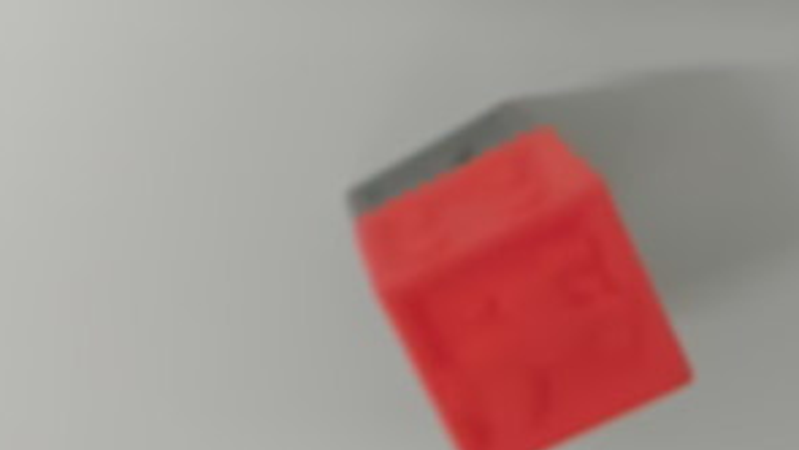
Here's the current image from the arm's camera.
For a two-finger grasp, how wide is the red cube? 5.4 cm
